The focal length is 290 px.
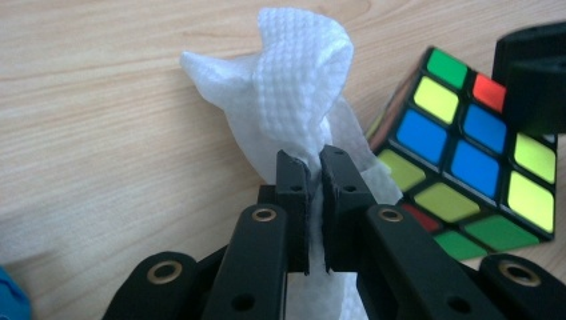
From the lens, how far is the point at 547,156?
0.311 feet

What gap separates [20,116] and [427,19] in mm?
262

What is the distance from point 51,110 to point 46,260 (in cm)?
6.6

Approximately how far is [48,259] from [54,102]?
0.070 m

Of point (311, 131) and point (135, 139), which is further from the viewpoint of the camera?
point (135, 139)

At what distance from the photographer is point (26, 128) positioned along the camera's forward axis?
122 millimetres

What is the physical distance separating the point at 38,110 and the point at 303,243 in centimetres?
13.2

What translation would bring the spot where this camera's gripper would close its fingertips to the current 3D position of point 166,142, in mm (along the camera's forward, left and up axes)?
(19, 63, 16)

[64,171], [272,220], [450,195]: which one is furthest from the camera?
[64,171]

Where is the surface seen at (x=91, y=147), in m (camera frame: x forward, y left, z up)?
(0.124, 0.082, 0.006)

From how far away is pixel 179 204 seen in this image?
4.75 inches

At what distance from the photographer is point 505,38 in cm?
10.3

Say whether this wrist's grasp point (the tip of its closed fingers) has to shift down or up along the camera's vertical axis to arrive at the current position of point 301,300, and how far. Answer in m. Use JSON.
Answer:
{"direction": "down", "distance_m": 0.035}

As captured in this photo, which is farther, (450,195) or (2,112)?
(2,112)

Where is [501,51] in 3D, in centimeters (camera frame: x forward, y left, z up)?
(10.6, -8.0, 4.0)

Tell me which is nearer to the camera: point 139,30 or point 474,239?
point 474,239

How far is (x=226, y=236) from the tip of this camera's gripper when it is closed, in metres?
0.041

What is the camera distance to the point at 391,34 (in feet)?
0.671

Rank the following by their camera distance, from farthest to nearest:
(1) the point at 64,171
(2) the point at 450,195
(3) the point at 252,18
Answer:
1. (3) the point at 252,18
2. (1) the point at 64,171
3. (2) the point at 450,195

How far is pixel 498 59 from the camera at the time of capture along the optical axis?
0.108 metres

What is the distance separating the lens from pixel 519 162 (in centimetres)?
9.1

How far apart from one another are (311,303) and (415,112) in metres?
0.068

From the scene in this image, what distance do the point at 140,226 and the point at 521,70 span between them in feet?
0.465

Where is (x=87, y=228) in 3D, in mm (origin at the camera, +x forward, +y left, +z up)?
(109, 74, -26)

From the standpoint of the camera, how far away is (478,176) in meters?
0.086

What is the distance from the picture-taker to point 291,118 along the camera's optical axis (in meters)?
0.088

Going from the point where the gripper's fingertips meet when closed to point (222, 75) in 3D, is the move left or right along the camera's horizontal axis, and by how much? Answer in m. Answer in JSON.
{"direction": "left", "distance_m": 0.032}
